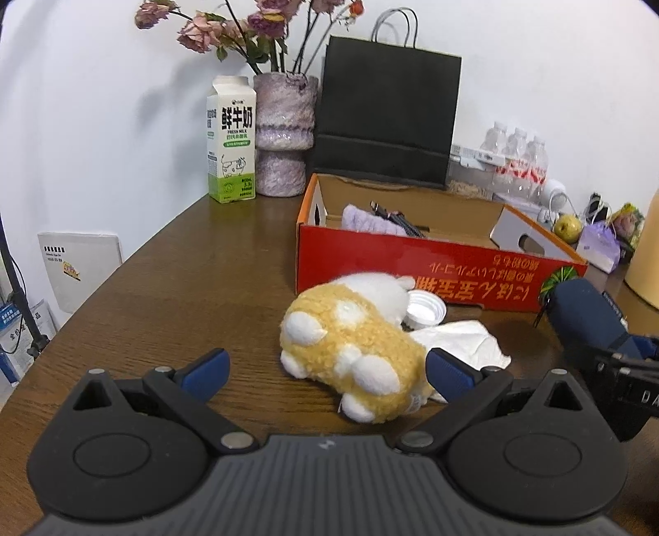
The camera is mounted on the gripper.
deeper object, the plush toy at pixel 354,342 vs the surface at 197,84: the surface at 197,84
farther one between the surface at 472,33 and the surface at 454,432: the surface at 472,33
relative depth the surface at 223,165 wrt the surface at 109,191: -175 millimetres
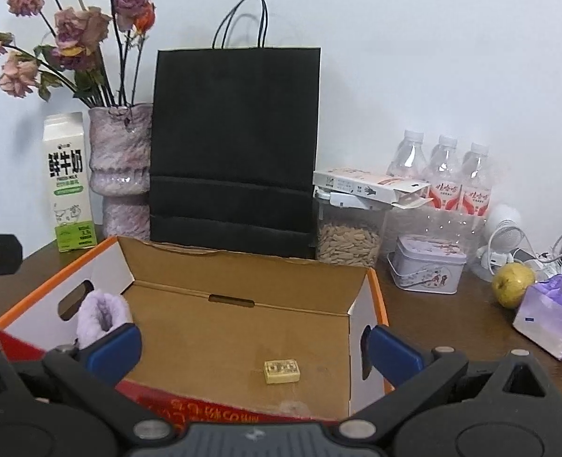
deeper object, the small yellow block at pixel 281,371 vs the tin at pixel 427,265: the tin
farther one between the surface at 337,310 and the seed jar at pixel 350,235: the seed jar at pixel 350,235
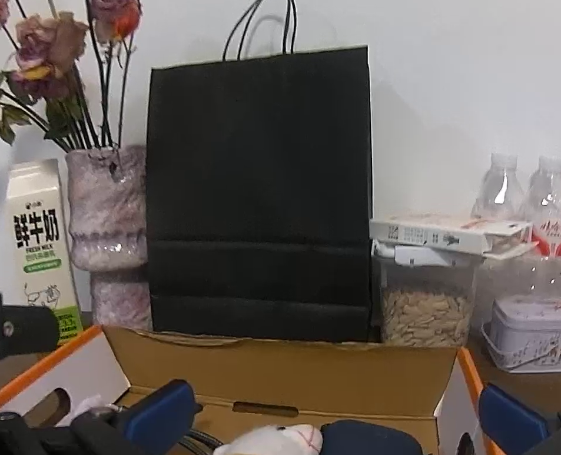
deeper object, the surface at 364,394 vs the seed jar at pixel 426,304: the seed jar at pixel 426,304
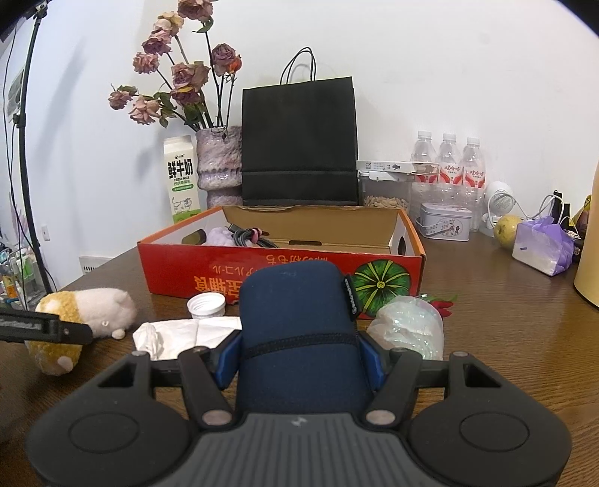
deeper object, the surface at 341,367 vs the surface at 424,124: the surface at 424,124
